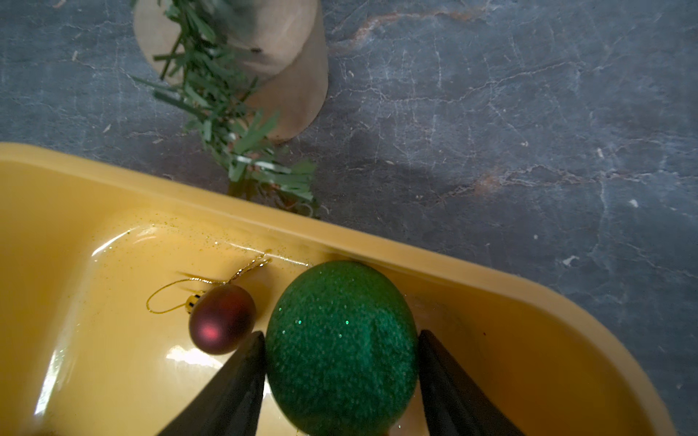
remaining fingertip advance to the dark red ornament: 0.01 m
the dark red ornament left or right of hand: left
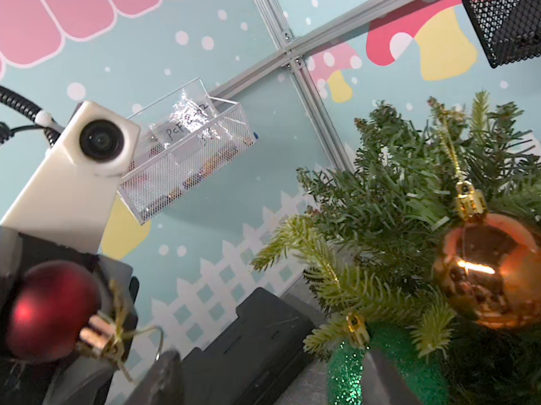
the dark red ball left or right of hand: left
